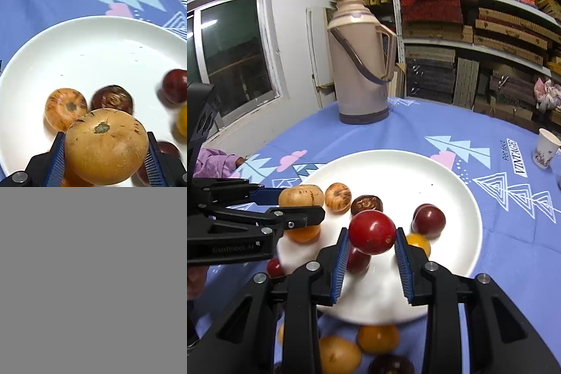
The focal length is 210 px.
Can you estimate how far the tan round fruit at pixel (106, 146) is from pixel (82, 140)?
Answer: roughly 1.3 centimetres
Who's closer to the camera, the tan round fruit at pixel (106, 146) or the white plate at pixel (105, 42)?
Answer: the tan round fruit
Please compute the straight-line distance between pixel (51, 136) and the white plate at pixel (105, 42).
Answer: roughly 13.9 centimetres
